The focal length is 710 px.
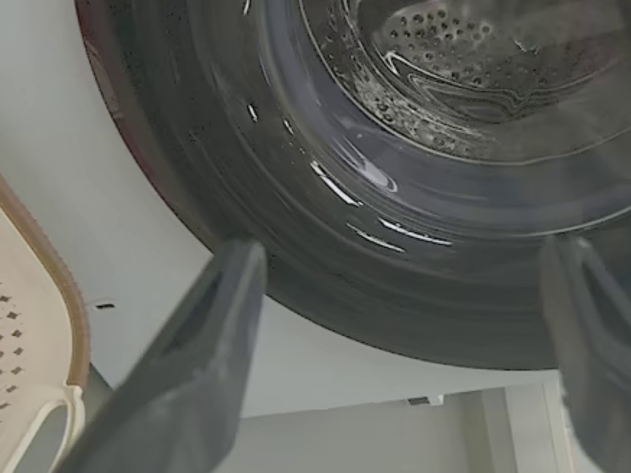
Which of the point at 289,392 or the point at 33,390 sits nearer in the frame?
the point at 33,390

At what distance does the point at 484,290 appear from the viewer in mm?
502

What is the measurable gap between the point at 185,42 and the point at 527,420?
5.575 feet

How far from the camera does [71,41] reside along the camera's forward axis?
1.604 feet

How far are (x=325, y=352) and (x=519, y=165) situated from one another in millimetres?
234

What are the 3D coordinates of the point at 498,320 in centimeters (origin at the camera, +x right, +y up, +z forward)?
(13.2, -6.2, 50.5)

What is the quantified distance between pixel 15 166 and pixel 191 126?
176 mm

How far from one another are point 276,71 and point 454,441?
141.6cm

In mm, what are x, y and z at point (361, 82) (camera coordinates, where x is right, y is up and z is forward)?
(32, 109, 500)

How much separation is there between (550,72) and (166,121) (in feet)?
0.837

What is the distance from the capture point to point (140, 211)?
0.566 meters

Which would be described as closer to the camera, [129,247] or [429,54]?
[429,54]

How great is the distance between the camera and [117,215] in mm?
574

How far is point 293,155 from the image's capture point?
489 mm

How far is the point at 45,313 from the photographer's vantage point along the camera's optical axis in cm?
53.9

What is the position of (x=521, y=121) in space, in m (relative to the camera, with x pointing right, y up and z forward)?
(0.145, 0.081, 0.487)

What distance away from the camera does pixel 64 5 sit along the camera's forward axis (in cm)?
47.5

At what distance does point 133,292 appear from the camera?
2.055ft

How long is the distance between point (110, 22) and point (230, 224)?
0.149 meters

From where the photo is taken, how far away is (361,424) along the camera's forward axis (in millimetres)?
1270
